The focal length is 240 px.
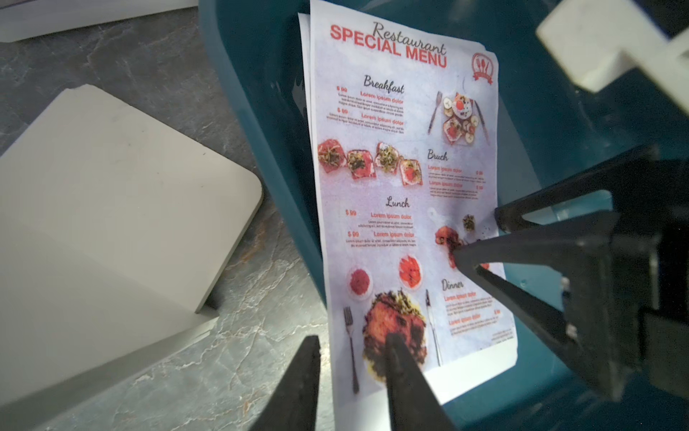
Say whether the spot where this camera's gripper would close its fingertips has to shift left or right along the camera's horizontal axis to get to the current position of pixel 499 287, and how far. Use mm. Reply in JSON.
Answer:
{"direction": "right", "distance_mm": 79}

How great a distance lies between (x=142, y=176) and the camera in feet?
0.54

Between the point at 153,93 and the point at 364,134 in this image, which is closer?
the point at 364,134

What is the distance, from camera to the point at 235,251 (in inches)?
7.06

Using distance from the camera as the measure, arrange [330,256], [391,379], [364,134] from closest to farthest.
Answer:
[391,379]
[330,256]
[364,134]

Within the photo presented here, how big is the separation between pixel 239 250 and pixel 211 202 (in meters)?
0.04

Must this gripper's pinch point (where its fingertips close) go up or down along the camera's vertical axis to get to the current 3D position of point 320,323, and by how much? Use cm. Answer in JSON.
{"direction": "down", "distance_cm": 2.8}

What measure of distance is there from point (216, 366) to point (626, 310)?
0.22 meters

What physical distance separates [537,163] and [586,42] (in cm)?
12.9

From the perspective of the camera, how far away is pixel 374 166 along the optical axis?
0.499 feet

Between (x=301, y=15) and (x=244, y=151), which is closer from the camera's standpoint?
(x=301, y=15)

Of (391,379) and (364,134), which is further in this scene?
(364,134)

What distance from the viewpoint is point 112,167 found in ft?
0.54

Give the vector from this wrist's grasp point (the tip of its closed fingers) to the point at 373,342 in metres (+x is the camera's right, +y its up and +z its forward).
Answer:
(0.014, -0.015, 0.035)

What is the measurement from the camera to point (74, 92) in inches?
6.49

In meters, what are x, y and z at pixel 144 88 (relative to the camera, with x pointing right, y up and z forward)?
(-0.147, 0.084, 0.175)

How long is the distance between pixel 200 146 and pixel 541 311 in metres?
0.22

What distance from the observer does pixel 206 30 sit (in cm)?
10.4

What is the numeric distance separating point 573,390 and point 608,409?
0.02 meters

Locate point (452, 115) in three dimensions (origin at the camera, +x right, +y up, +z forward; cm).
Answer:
(7.6, 6.5, 17.4)

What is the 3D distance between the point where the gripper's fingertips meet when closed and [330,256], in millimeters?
44

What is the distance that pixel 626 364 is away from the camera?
0.08m

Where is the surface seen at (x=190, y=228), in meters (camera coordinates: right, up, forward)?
(-0.107, -0.010, 0.164)

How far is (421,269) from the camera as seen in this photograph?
15.3 centimetres

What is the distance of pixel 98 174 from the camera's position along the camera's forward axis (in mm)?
162

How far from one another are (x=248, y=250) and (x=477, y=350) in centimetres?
17.1

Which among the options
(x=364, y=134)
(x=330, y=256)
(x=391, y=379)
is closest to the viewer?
(x=391, y=379)
